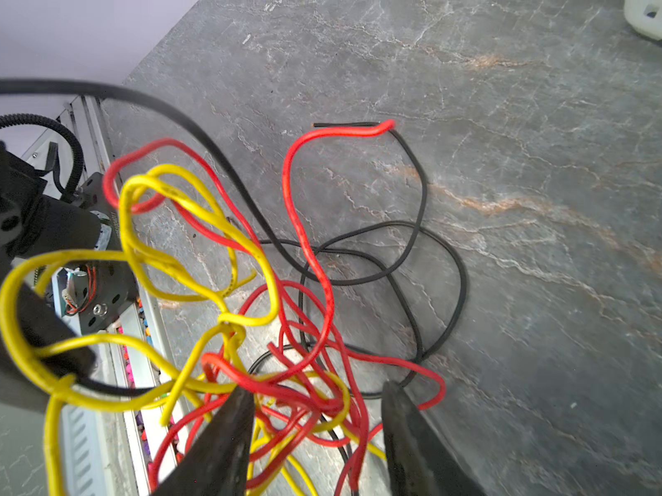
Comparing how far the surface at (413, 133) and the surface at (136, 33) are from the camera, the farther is the surface at (136, 33).
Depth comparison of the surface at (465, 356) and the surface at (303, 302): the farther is the surface at (303, 302).
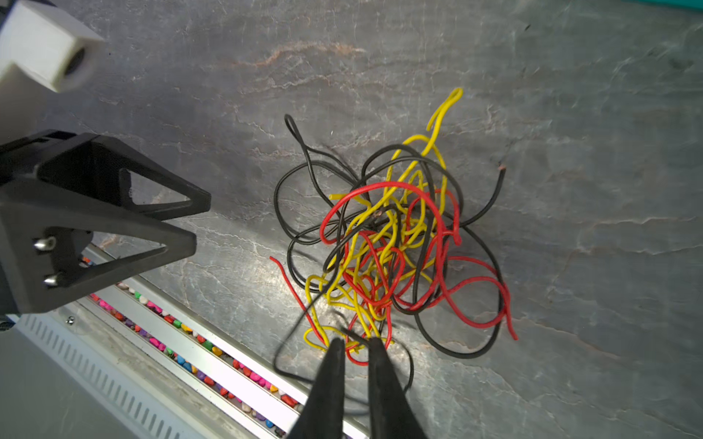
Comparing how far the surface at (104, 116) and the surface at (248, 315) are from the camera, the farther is the surface at (104, 116).
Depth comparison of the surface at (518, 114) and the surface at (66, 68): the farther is the surface at (518, 114).
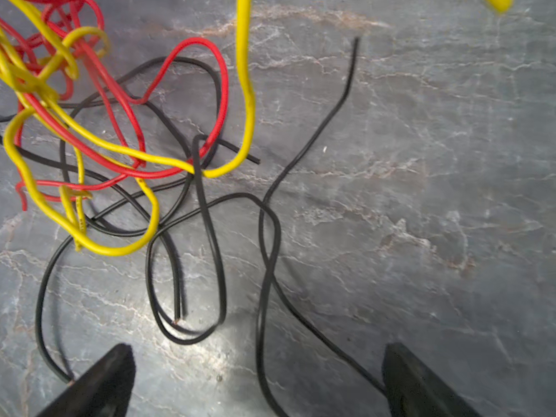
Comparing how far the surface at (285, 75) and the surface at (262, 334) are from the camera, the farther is the surface at (285, 75).
